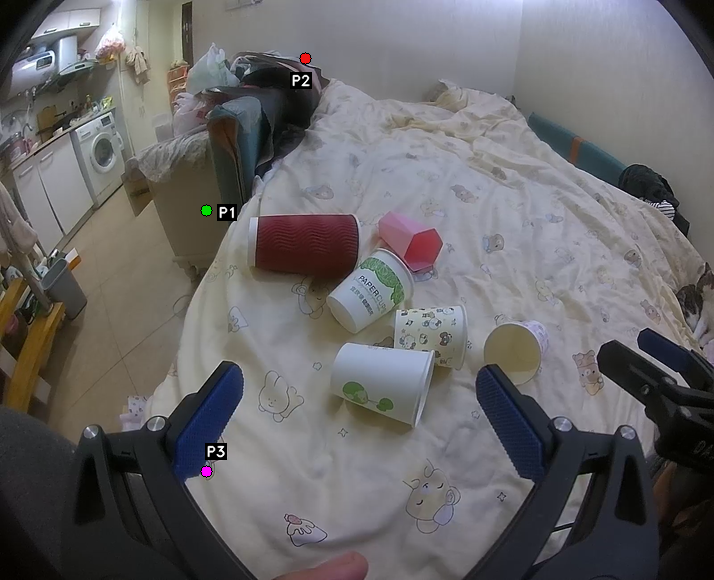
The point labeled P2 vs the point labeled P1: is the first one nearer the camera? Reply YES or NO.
NO.
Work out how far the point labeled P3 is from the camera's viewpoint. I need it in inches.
5.9
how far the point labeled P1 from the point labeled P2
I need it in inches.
44.9
